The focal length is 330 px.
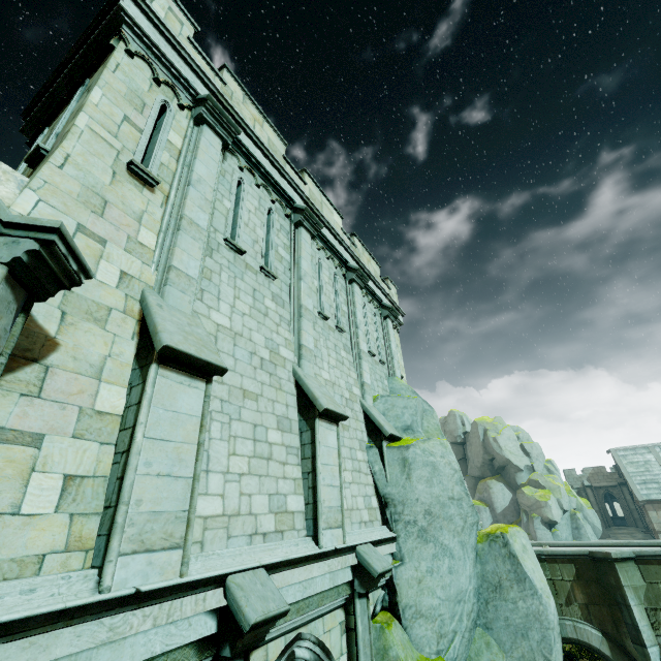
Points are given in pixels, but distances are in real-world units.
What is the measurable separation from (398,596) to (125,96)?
36.1 feet

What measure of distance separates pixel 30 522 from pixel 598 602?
66.7 ft

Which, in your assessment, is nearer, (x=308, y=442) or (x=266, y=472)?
(x=266, y=472)

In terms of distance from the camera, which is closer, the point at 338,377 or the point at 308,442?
the point at 308,442

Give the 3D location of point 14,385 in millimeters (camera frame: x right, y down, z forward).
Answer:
(-2920, 511, 3059)

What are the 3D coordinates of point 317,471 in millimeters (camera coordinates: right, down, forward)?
(-232, 2533, 5938)

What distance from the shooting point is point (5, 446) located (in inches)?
112

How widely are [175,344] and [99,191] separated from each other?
8.66 feet

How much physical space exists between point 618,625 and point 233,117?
22.8m

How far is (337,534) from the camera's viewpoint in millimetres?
5902

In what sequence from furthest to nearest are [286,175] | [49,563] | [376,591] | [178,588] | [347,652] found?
[286,175]
[376,591]
[347,652]
[178,588]
[49,563]

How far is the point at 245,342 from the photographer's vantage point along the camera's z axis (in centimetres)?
612

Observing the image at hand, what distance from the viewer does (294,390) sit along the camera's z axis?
693cm

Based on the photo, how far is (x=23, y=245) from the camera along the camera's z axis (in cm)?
265

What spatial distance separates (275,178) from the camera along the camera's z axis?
351 inches

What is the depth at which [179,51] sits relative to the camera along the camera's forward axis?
22.2 ft

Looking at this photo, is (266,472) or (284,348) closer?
(266,472)

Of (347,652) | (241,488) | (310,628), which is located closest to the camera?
(241,488)

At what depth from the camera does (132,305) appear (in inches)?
174

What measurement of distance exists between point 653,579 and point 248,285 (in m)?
19.6

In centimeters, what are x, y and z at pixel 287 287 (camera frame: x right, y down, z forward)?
(-108, -108, 830)

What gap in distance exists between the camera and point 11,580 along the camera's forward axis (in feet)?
8.37

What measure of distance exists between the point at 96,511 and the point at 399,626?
6.75 metres
